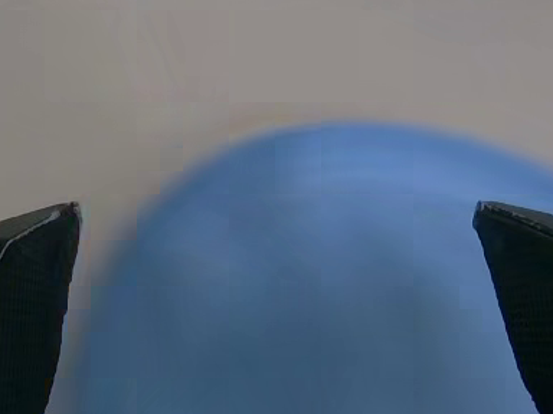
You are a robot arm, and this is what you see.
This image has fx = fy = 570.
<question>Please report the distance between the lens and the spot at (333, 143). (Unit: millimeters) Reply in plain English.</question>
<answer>From where the picture was taken, the spot at (333, 143) is about 207mm away.</answer>
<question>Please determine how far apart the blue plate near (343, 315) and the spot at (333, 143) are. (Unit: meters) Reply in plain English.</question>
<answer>The vector from the blue plate near (343, 315) to the spot at (333, 143) has a length of 0.068m.</answer>
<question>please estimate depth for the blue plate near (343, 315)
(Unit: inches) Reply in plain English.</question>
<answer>Relative to the camera, the blue plate near (343, 315) sits at a depth of 6.6in.</answer>
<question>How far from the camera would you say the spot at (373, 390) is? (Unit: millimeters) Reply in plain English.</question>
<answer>The spot at (373, 390) has a depth from the camera of 149mm.</answer>
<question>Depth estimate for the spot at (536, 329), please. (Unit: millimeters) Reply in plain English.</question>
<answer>In this image, the depth of the spot at (536, 329) is roughly 88mm.</answer>
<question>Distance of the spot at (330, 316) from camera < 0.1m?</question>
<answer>No.</answer>
